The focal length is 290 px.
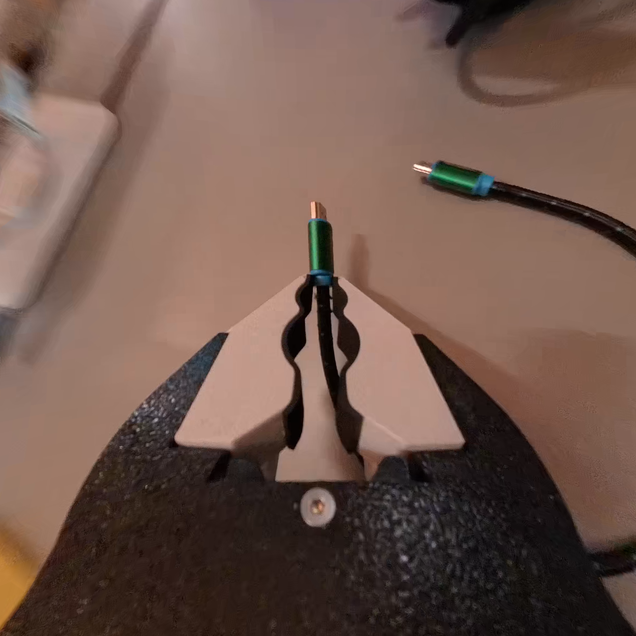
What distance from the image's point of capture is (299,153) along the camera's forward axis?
8.17 inches

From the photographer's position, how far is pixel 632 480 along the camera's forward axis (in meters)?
0.119

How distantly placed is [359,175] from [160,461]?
0.618ft

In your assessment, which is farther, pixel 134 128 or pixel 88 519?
pixel 134 128

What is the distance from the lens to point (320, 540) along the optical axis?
47 millimetres

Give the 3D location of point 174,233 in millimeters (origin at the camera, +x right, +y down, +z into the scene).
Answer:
(-116, -69, 233)

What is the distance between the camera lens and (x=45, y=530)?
22.0 cm

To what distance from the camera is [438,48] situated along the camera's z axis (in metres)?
0.187

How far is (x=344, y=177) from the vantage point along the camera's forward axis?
192mm

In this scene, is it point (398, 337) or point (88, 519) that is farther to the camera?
point (398, 337)

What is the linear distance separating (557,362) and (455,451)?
0.358ft

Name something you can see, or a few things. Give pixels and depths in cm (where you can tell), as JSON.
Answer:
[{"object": "tan tabletop", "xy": [237, 145], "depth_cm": 22.9}, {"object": "HDMI cable", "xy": [320, 246]}]

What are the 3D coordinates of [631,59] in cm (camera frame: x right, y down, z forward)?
(16.8, -13.9, 14.8)

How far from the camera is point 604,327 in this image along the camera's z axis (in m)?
0.131

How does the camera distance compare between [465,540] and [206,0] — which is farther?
[206,0]

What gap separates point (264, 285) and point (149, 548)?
0.529ft

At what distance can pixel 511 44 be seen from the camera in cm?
17.1

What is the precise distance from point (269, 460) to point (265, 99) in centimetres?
26.6
